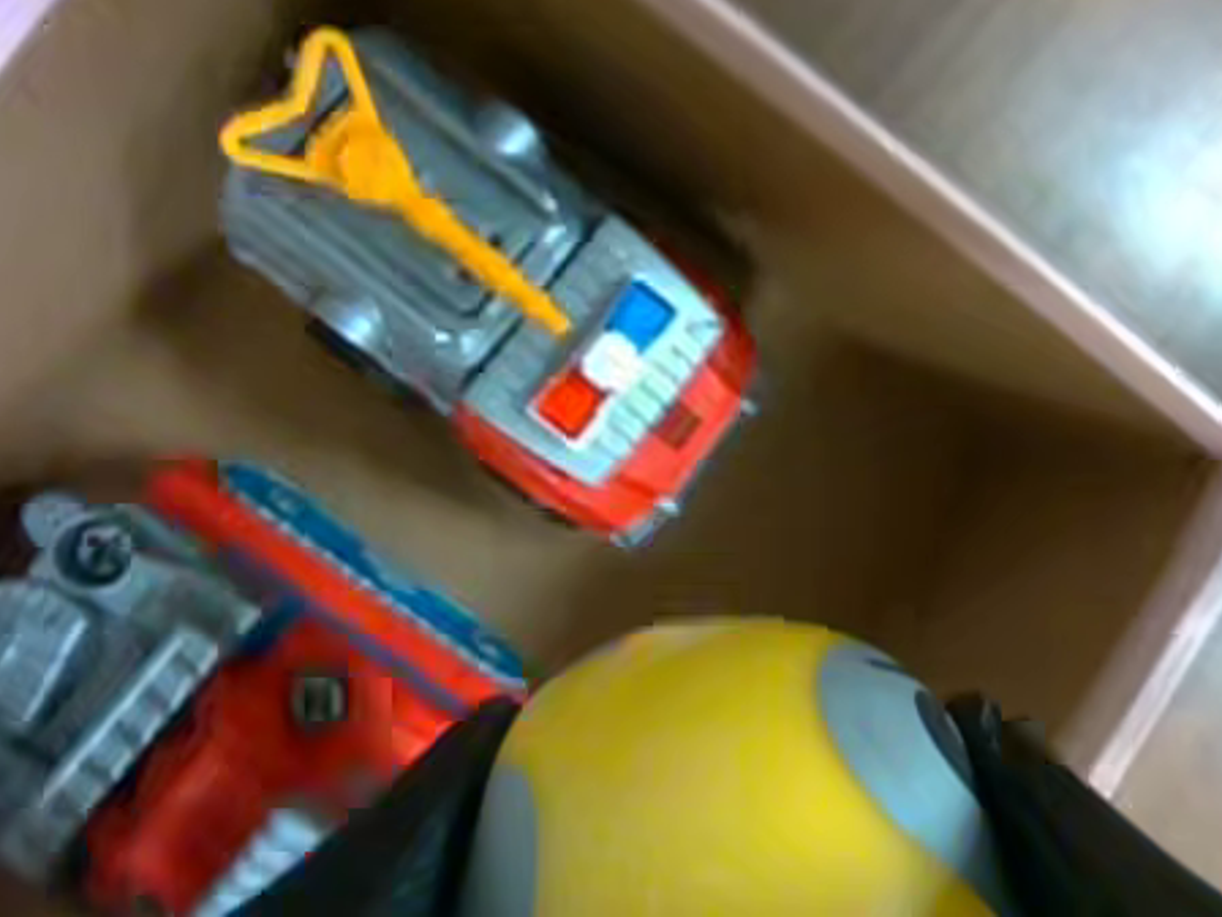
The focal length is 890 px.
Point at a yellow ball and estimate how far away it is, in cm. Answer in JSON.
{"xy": [730, 776], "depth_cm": 6.8}
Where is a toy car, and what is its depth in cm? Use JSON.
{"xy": [477, 281], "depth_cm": 14.3}
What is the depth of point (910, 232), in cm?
14.5
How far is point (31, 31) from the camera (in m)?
0.104
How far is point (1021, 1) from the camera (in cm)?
24.5
